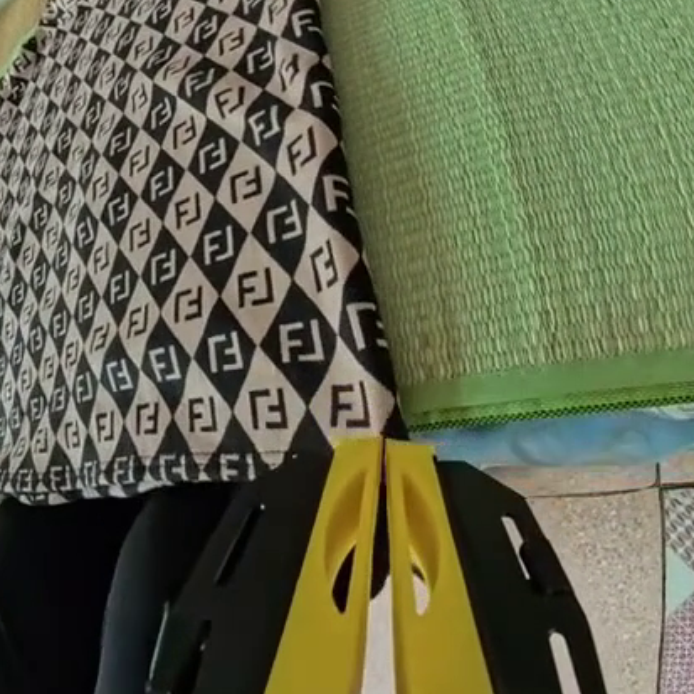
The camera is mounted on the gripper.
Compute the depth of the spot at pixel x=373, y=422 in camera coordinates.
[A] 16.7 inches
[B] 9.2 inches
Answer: B
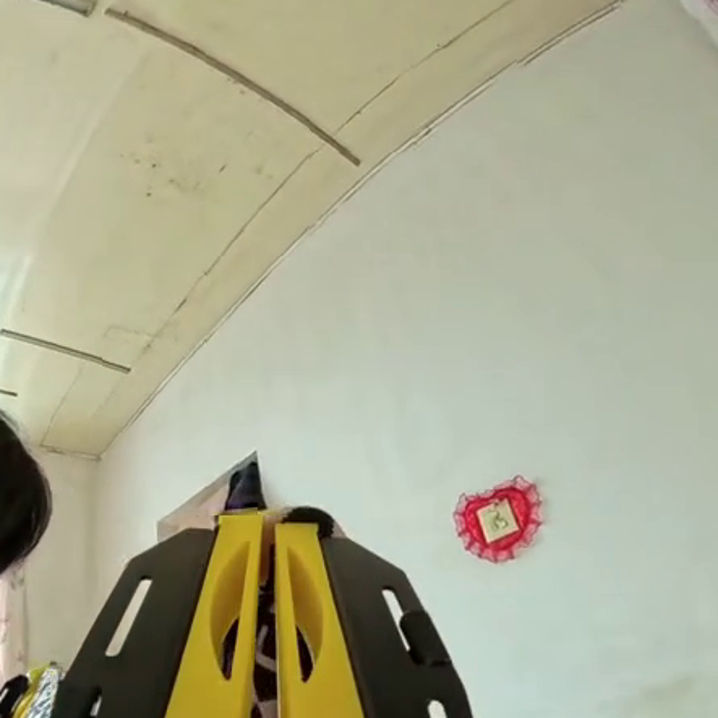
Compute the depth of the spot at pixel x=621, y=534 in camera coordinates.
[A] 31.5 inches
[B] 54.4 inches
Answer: B
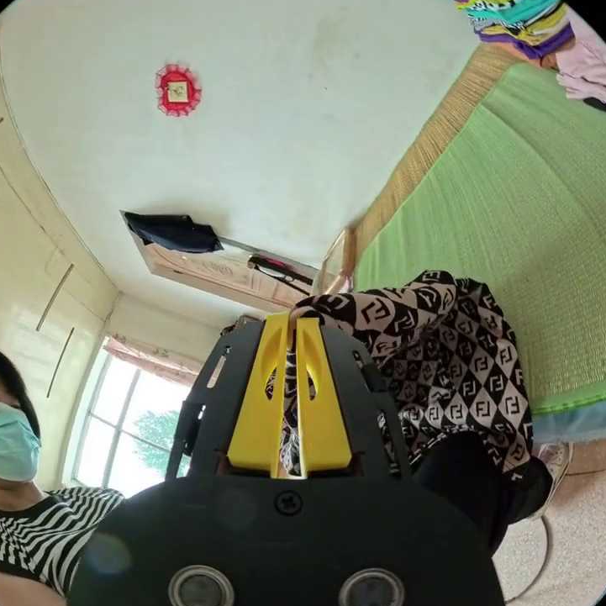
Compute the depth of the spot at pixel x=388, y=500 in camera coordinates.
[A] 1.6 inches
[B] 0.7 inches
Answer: A
